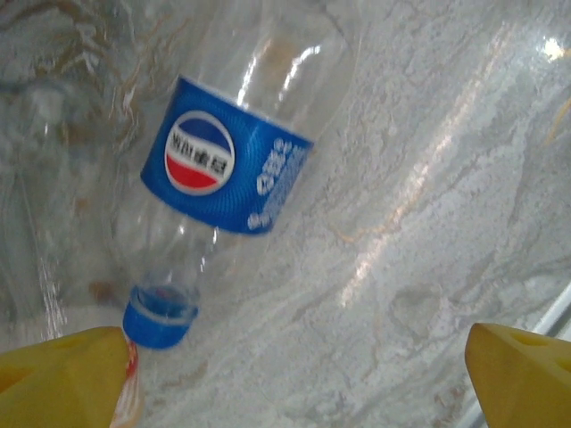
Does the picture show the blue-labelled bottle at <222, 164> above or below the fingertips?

Above

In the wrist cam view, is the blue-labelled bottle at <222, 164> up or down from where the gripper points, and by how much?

0.037 meters up

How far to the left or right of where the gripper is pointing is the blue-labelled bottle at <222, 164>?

0.024 meters left

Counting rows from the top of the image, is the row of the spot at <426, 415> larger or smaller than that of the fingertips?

Larger

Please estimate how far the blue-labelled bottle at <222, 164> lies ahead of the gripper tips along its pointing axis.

Approx. 0.042 meters

